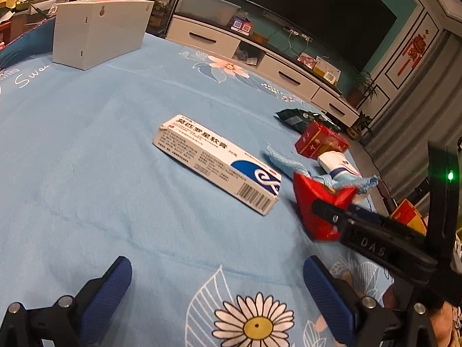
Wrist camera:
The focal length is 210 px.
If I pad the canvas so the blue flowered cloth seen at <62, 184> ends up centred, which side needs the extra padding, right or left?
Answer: left
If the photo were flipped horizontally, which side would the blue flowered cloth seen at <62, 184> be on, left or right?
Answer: right
